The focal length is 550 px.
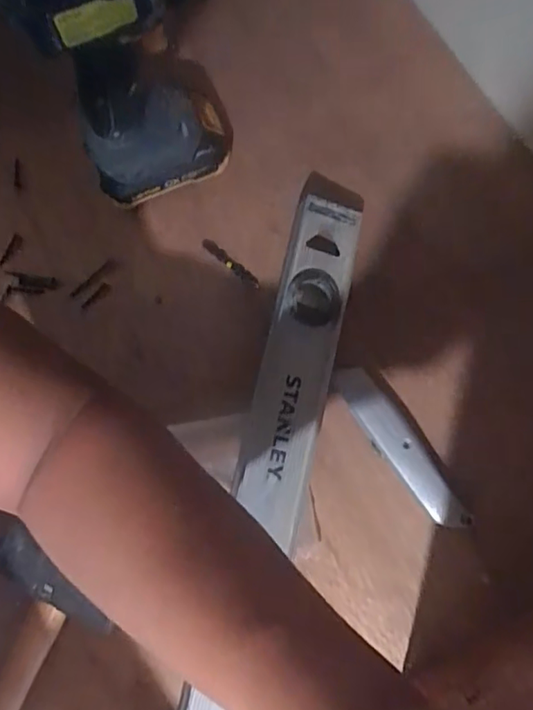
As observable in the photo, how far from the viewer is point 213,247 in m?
0.475

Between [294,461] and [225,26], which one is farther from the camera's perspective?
[225,26]

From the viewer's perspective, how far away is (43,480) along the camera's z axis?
29.1 centimetres

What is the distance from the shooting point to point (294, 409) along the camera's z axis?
17.20 inches

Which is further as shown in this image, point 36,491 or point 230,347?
point 230,347

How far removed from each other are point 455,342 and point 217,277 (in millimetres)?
208

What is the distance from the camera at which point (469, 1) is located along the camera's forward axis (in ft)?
2.298

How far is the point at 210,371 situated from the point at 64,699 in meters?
0.263

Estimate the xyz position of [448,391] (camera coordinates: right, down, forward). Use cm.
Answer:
(15.0, 2.9, 45.9)

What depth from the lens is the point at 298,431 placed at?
43.5 cm

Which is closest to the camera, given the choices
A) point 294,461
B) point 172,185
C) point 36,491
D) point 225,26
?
point 36,491

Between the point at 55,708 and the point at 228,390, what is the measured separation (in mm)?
263

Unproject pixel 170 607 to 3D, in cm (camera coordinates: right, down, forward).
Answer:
(-4.3, 11.3, 25.3)

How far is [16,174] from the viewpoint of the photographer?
0.482m

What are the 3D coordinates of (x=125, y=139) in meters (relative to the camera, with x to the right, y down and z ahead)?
(-0.112, -0.172, 0.426)

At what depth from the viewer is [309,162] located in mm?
505

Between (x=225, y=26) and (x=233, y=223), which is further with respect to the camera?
(x=225, y=26)

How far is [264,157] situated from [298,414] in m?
0.247

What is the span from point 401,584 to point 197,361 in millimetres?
234

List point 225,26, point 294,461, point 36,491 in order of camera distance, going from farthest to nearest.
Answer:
point 225,26 → point 294,461 → point 36,491

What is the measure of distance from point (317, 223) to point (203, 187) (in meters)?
0.115

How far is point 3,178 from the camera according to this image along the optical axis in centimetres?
48.6

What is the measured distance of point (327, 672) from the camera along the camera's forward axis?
22.0 cm
